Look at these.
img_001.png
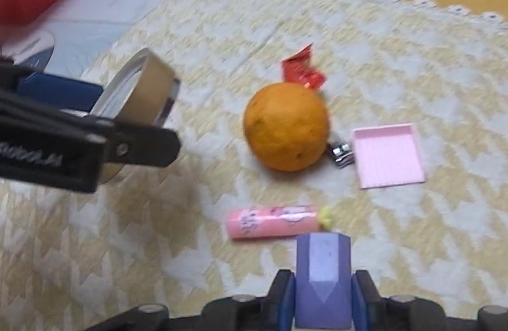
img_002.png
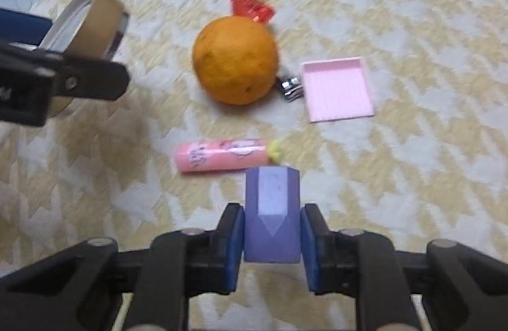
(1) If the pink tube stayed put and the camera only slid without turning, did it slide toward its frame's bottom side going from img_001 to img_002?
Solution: yes
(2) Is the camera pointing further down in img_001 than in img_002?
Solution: no
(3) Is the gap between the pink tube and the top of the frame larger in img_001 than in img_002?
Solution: yes
